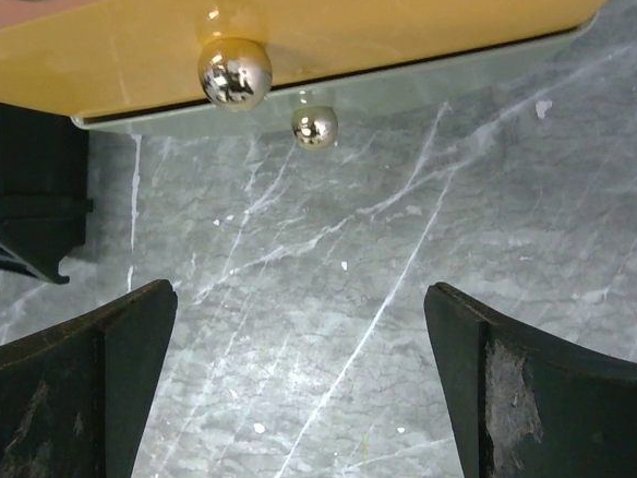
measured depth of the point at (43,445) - 8 centimetres.
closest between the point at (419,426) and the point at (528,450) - The point at (528,450).
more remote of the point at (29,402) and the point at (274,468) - The point at (274,468).
